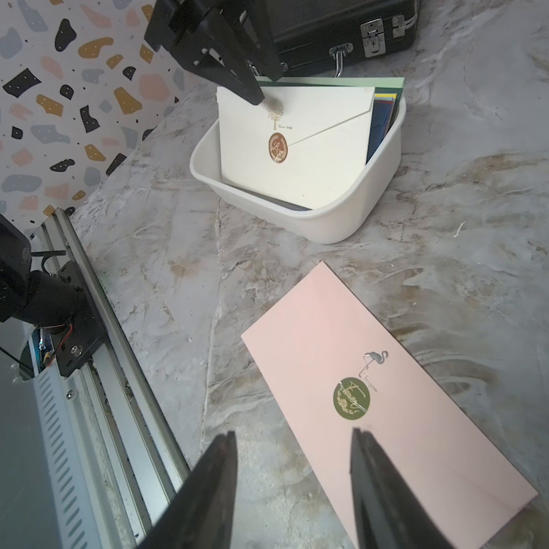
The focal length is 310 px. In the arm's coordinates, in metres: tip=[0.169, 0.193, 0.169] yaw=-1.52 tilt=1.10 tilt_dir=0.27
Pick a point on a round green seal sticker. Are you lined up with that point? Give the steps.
Round green seal sticker: at (350, 393)
Where the gripper would land if it went straight down: (383, 473)
Offset right in the picture ≈ -0.017 m
Offset up in the picture ≈ 0.051 m
Picture right, in the arm's axes = (cos(yaw), sin(yaw)) = (cos(-1.52), sin(-1.52)) = (0.051, -0.999)
Picture up, in the arm's axes = (-sin(yaw), cos(yaw)) = (0.999, 0.051)
Move = offset right × picture right + offset up × picture up = -0.017 × (0.051, -0.999) + 0.051 × (0.999, 0.051) = (0.050, 0.020) m
Target = tip + move = (0.169, 0.193) + (0.050, 0.020) = (0.219, 0.213) m
Length of the move = √(0.050² + 0.020²) = 0.054 m
Lined up (within 0.02 m)? 0.054 ≥ 0.02, so no
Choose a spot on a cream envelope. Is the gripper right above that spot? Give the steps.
Cream envelope: at (295, 140)
Where the gripper would land if it went straight down: (383, 473)
Offset right in the picture ≈ -0.039 m
Offset up in the picture ≈ 0.289 m
Picture right, in the arm's axes = (cos(yaw), sin(yaw)) = (cos(-1.52), sin(-1.52)) = (0.051, -0.999)
Picture up, in the arm's axes = (-sin(yaw), cos(yaw)) = (0.999, 0.051)
Move = offset right × picture right + offset up × picture up = -0.039 × (0.051, -0.999) + 0.289 × (0.999, 0.051) = (0.287, 0.054) m
Target = tip + move = (0.169, 0.193) + (0.287, 0.054) = (0.456, 0.247) m
Length of the move = √(0.287² + 0.054²) = 0.292 m
Lined up (within 0.02 m)? 0.292 ≥ 0.02, so no
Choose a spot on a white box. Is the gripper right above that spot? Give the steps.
White box: at (329, 223)
Where the gripper would land if it went straight down: (383, 473)
Offset right in the picture ≈ -0.013 m
Offset up in the picture ≈ 0.178 m
Picture right, in the arm's axes = (cos(yaw), sin(yaw)) = (cos(-1.52), sin(-1.52)) = (0.051, -0.999)
Picture up, in the arm's axes = (-sin(yaw), cos(yaw)) = (0.999, 0.051)
Move = offset right × picture right + offset up × picture up = -0.013 × (0.051, -0.999) + 0.178 × (0.999, 0.051) = (0.177, 0.022) m
Target = tip + move = (0.169, 0.193) + (0.177, 0.022) = (0.346, 0.215) m
Length of the move = √(0.177² + 0.022²) = 0.178 m
Lined up (within 0.02 m)? 0.178 ≥ 0.02, so no
